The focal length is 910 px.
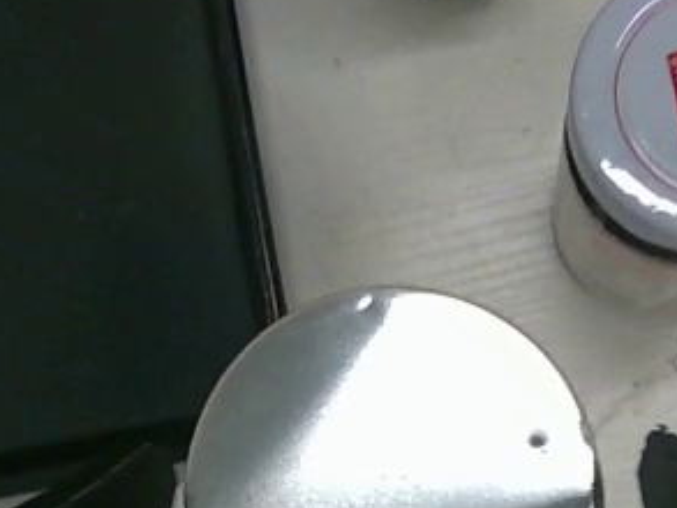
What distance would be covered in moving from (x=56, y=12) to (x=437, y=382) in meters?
0.245

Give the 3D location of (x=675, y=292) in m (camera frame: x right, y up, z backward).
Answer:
(0.083, -0.009, -0.216)

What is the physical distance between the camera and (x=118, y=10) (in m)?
0.314

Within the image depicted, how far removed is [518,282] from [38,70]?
0.565 feet

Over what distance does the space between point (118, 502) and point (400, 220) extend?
0.166 metres

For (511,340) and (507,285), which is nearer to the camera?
(511,340)

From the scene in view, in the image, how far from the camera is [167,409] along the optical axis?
28.0cm

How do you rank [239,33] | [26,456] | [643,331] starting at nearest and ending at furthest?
1. [643,331]
2. [26,456]
3. [239,33]

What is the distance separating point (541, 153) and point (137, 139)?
0.421ft

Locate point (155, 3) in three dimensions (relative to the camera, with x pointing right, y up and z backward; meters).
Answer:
(-0.058, 0.081, -0.312)

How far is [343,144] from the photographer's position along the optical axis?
0.949 feet

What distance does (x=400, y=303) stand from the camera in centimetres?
12.2

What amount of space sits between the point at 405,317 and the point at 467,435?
0.018 meters

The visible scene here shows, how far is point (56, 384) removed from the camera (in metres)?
0.289

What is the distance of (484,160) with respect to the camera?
0.918 feet

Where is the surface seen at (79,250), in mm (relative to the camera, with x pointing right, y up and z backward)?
(-81, 0, -298)

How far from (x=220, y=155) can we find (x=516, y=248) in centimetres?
9.7

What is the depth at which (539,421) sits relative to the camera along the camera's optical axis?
0.115 meters

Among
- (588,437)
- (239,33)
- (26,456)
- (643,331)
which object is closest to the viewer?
(588,437)

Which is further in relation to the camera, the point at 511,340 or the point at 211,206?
the point at 211,206

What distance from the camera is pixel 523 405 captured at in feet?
0.381

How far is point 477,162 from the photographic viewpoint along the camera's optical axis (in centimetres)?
28.0
